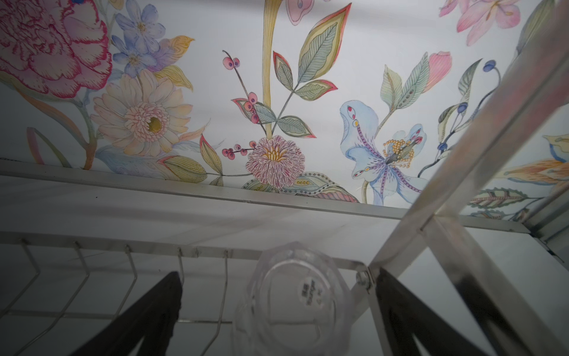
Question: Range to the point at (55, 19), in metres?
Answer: Looks like 0.216 m.

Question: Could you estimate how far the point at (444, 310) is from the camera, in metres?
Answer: Looks like 0.210 m.

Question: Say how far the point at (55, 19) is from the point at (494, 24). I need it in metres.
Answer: About 0.473 m, straight-line.

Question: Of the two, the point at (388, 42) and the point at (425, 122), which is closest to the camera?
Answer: Looks like the point at (388, 42).

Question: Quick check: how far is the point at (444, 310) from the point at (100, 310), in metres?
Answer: Roughly 0.333 m.

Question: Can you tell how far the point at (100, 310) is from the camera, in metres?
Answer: The depth is 0.173 m.

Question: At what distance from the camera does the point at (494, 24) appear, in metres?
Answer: 0.211 m, roughly.

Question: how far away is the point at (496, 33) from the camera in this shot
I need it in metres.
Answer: Its depth is about 0.215 m.

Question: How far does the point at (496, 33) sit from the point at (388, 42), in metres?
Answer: 0.112 m

